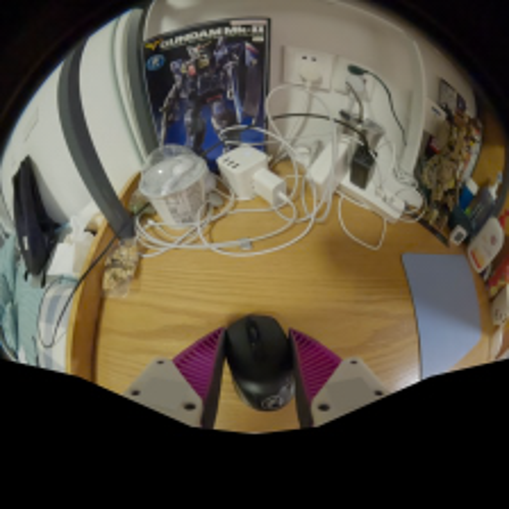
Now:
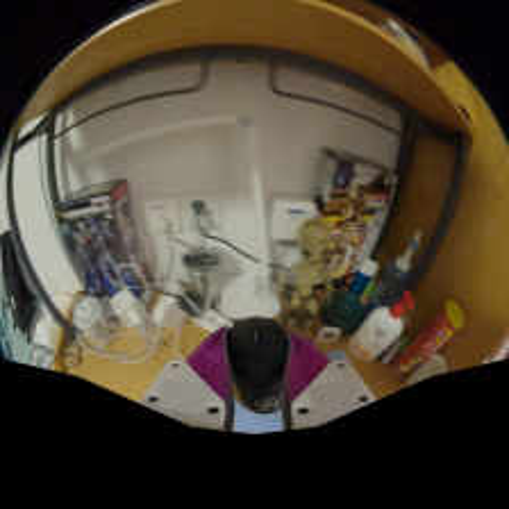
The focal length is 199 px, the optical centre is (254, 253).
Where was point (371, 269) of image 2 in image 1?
[474, 188]
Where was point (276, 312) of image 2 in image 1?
[419, 202]
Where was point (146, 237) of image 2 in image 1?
[279, 89]
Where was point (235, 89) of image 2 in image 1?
out of view
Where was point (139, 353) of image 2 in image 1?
[274, 236]
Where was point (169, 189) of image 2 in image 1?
[323, 47]
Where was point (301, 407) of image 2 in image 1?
on the gripper
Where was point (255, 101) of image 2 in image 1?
out of view
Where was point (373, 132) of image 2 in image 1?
out of view
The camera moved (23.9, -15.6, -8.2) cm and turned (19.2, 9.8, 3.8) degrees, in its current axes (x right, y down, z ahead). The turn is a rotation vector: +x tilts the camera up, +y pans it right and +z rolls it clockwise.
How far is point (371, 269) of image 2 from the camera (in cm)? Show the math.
Match in image 1: (474, 188)
Lens distortion: too large to triangulate
Estimated depth ≈ 44.2 cm
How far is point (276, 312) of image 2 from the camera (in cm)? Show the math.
Match in image 1: (419, 202)
Lens distortion: too large to triangulate
Estimated depth ≈ 46.1 cm
